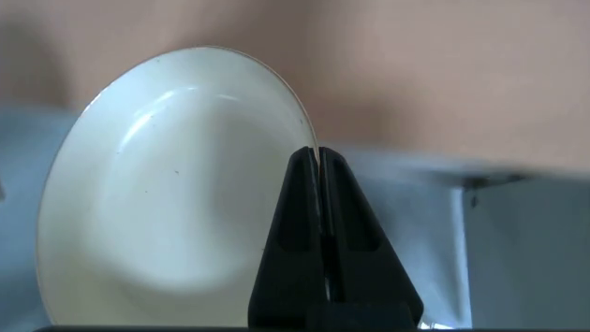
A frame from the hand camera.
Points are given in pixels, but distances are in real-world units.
[request] Measure the point at (x=148, y=260) to the point at (x=451, y=285), straight line.
[reply] approx 90cm
[request] depth of the point at (x=320, y=35)
[reply] Estimated at 22cm.
[request] distance camera the point at (x=474, y=219)
[reply] About 70cm.
